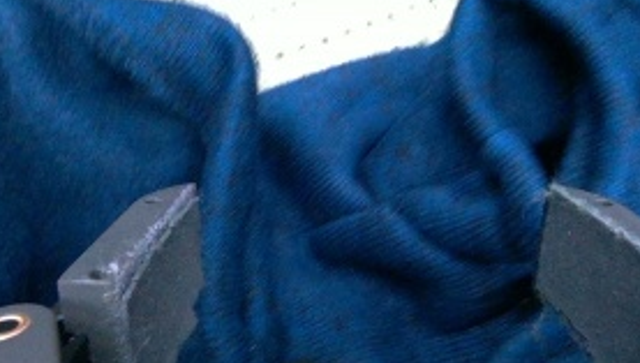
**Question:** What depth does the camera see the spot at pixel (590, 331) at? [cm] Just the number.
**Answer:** 8.1

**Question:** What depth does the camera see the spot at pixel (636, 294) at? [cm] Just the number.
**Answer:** 7.1

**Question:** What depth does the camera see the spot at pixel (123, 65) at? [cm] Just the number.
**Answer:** 13.3

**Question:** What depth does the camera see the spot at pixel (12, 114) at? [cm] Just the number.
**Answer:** 13.1

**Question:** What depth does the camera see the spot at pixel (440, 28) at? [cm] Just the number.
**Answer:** 21.5

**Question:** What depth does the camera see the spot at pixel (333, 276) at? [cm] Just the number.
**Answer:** 15.9

